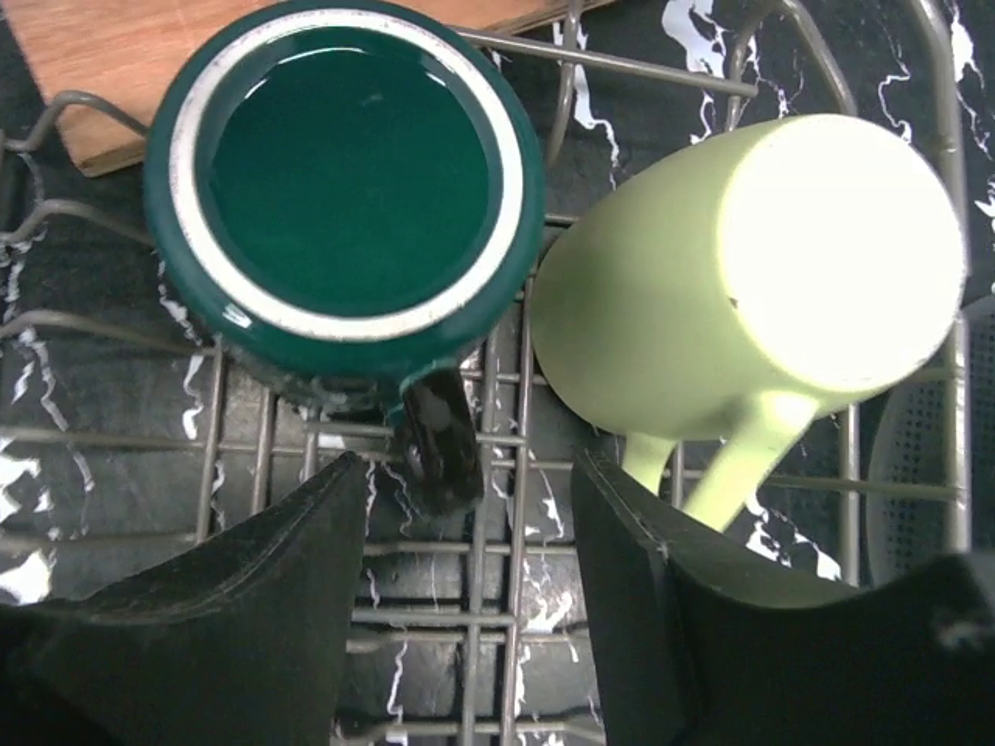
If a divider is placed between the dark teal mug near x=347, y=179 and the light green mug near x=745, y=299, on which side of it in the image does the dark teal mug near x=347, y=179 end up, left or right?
left
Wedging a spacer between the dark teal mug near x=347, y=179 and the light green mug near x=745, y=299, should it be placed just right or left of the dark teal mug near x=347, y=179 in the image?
right
